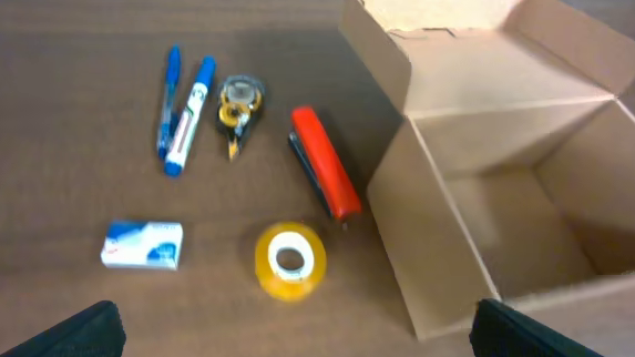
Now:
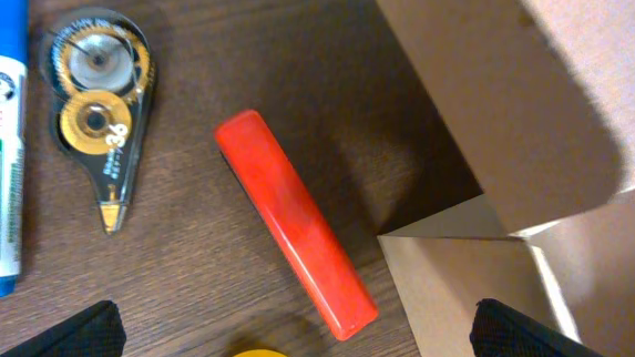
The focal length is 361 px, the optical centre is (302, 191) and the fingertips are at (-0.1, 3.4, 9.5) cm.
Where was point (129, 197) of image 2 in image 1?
[241, 148]
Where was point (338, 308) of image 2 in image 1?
[339, 196]
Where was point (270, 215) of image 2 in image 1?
[311, 145]
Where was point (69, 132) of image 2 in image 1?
[222, 115]
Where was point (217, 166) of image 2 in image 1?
[285, 145]
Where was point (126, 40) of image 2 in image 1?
[253, 86]
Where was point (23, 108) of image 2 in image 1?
[204, 104]
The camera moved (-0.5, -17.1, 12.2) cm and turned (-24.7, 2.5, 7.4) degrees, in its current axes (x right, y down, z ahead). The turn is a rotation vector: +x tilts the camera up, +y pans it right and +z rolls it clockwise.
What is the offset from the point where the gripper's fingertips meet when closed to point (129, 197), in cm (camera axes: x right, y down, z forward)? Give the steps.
In image 1: (241, 148)
Lens distortion: small
Corrected for the turn = (241, 148) rotated by (24.7, -2.5, -7.4) degrees = (196, -19)
Shift in y = -19 - 197 = -216 px
Pixels from centre = -19 - 191 = -210 px
Depth = (focal length * move down - pixels from centre * move ahead) / shift = (361 * (-17.1) - (-210) * 12.2) / (-216) = (-6173.1 - (-2562)) / (-216) = -3611.1 / (-216) = 16.7 cm
Right of the camera = (x - centre x) * depth / focal length = (129 - 302) * 16.7 / 361 = -8.0 cm
Down from the camera = (y - centre y) * depth / focal length = (197 - 191) * 16.7 / 361 = 0.3 cm
Offset = (right, down, depth) - fingertips = (-8.0, 0.3, 16.7) - (-0.1, 3.4, 9.5) = (-7.9, -3.1, 7.2) cm
Would closing now pinch that exact spot? no
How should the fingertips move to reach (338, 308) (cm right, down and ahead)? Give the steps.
In image 1: (339, 196)
Lens distortion: small
Corrected for the turn = (339, 196) rotated by (24.7, -2.5, -7.4) degrees = (315, 27)
Shift in y = 27 - 308 = -281 px
Pixels from centre = 27 - 191 = -164 px
Depth = (focal length * move down - pixels from centre * move ahead) / shift = (361 * (-17.1) - (-164) * 12.2) / (-281) = (-6173.1 - (-2000.8)) / (-281) = -4172.3 / (-281) = 14.8 cm
Right of the camera = (x - centre x) * depth / focal length = (338 - 302) * 14.8 / 361 = 1.5 cm
Down from the camera = (y - centre y) * depth / focal length = (308 - 191) * 14.8 / 361 = 4.8 cm
Offset = (right, down, depth) - fingertips = (1.5, 4.8, 14.8) - (-0.1, 3.4, 9.5) = (1.6, 1.4, 5.3) cm
Would closing now pinch that exact spot? no
